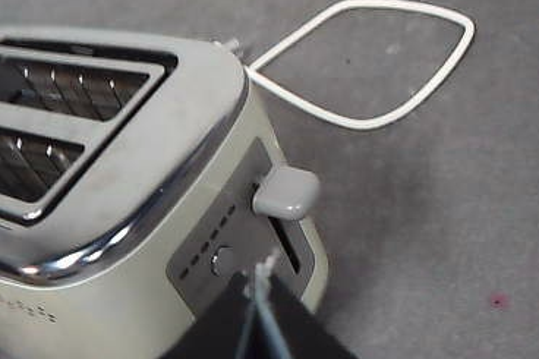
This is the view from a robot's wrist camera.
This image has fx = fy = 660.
The off-center distance of the button near (224, 258) from the gripper centerline is 0.020 meters left.
With respect to the fingers, the toaster near (75, 182) is located on the left.
